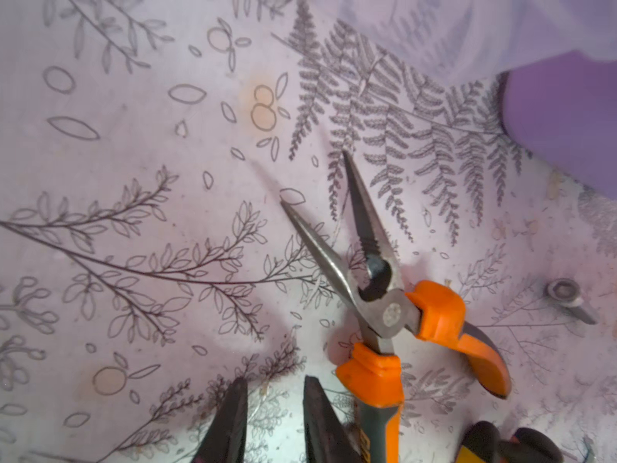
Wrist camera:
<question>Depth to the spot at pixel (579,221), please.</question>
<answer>7.7in</answer>
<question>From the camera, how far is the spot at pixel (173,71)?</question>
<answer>2.9in</answer>
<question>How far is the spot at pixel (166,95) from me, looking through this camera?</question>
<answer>2.9in</answer>
